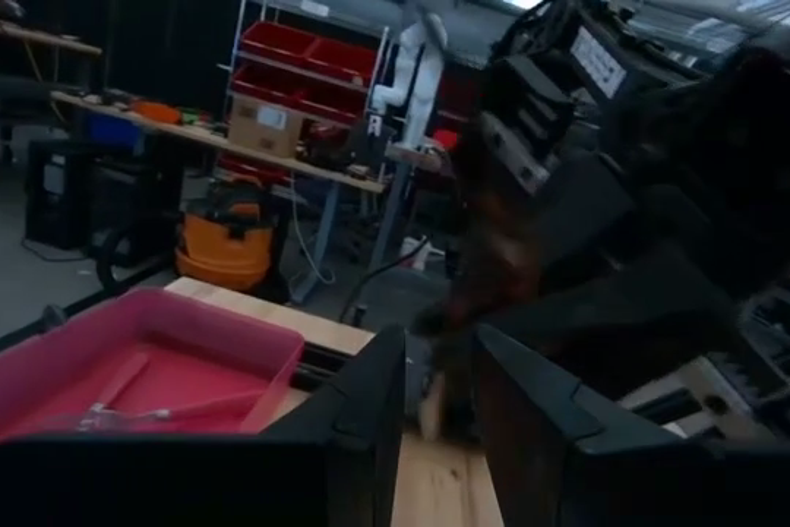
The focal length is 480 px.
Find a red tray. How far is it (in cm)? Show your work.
Pixel: (272, 41)
Edges: (244, 32), (307, 51)
Span in pixels = √((307 − 244)² + (51 − 32)²) = 66 px
True span ≈ 48.4 cm
Distance = focal length × true span / span in pixels = 480 × 48.4 / 66 = 352.0 cm
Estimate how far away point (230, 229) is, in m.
2.25
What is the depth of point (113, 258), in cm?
235.8
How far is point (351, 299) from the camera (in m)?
2.75
